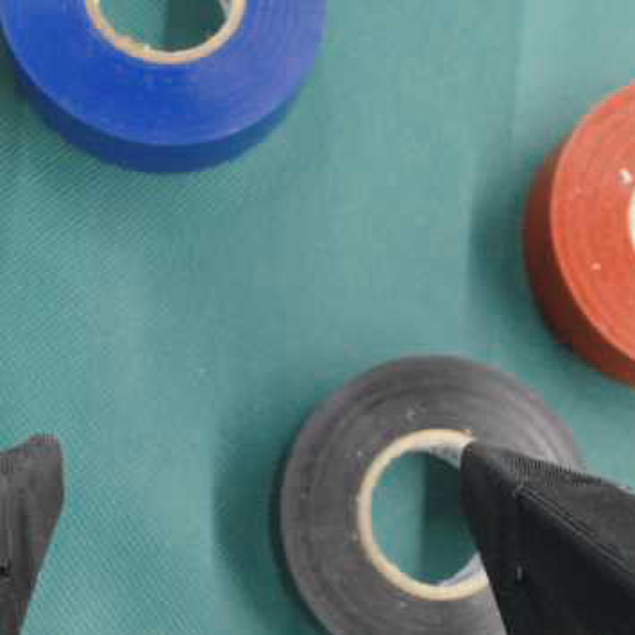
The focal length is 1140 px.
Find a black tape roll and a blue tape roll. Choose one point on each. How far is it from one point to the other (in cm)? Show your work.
Black tape roll: at (414, 403), depth: about 24.9 cm
Blue tape roll: at (160, 117), depth: about 25.1 cm
Difference across the image: about 8.4 cm
Depth difference = 25.1 - 24.9 = 0.2 cm
Straight-line distance = sqrt(difference across the image^2 + depth difference^2) = sqrt(8.4^2 + 0.2^2) = 8.4 cm
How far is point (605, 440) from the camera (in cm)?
27.3
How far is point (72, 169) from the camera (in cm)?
26.4
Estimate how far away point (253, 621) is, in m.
0.254
